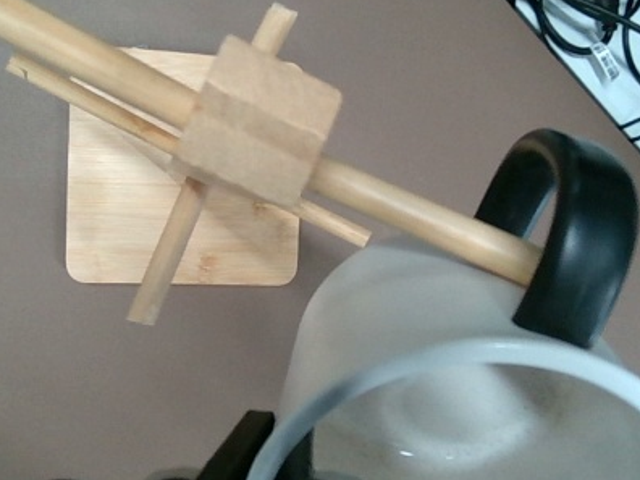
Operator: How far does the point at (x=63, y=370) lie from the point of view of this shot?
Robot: About 440 mm
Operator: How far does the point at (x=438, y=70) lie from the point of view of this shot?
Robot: About 487 mm
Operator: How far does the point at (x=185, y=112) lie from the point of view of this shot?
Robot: About 133 mm
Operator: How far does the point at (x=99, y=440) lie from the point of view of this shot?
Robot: About 451 mm
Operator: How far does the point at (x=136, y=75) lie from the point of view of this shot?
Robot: About 133 mm
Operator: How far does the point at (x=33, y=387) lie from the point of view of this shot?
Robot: About 436 mm
